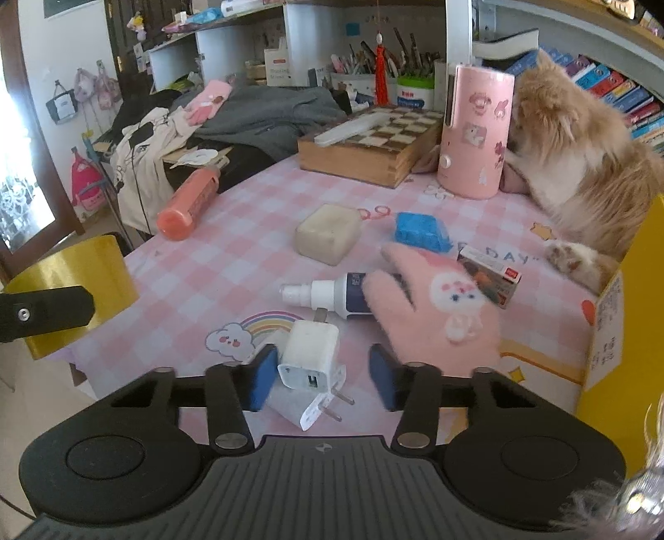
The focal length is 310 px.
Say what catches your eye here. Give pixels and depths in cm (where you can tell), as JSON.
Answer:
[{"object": "orange bottle", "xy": [189, 204], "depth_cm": 30.9}, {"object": "beige block", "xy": [327, 234], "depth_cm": 25.8}, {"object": "pink bunny glove", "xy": [431, 307], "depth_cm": 18.2}, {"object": "cat", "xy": [581, 165]}, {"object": "yellow cardboard box", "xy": [618, 315]}, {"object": "chessboard box", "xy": [373, 143], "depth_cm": 36.2}]

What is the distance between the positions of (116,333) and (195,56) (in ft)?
4.31

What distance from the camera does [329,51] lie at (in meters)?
0.67

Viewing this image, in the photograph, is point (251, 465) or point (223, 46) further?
point (223, 46)

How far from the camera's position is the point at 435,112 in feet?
1.62

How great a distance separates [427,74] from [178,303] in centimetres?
67.9

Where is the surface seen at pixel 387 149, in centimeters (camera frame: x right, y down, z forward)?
(8.0, -15.2, 34.5)

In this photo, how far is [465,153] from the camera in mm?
309

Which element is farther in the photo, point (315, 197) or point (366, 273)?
point (315, 197)

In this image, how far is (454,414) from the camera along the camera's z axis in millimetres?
162

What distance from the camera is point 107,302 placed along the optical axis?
0.398 ft

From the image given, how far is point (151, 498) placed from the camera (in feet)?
0.12

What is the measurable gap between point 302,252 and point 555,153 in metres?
0.33

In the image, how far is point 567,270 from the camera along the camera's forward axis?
0.752 feet

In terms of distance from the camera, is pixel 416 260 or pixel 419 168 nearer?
pixel 416 260

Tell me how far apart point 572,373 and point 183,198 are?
39.8 centimetres

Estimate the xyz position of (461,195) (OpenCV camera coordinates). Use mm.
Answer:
(171, -99, 343)

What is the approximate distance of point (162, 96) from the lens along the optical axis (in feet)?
2.12
